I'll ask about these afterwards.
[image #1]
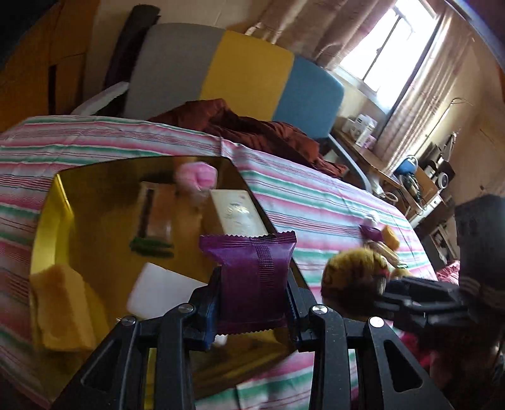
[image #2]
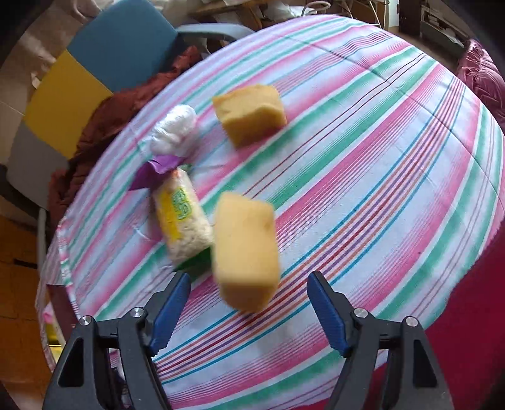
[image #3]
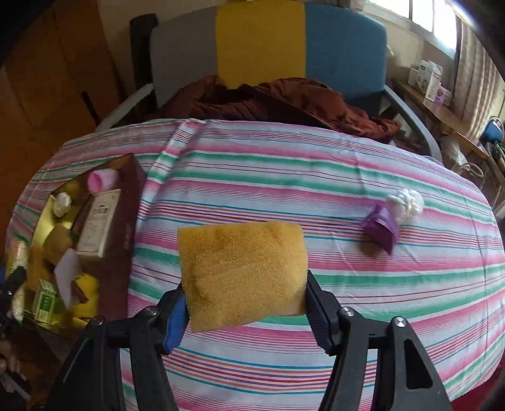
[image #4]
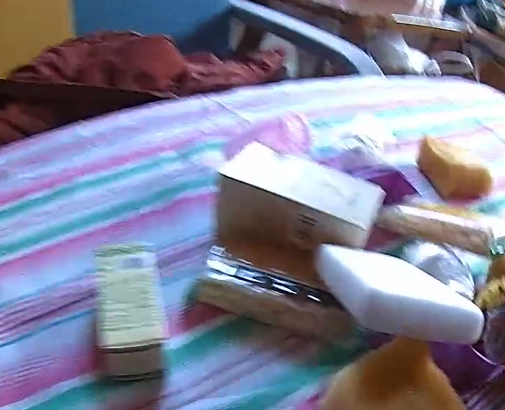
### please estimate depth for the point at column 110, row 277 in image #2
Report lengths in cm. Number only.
22.1

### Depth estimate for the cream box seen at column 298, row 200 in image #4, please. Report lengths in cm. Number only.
25.9

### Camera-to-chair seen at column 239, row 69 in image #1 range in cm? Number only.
70.9

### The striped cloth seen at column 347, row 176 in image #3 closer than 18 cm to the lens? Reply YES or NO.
NO.

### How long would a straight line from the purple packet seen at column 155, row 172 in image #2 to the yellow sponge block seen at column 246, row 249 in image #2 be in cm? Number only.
13.3

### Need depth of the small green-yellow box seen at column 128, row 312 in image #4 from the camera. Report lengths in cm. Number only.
20.2

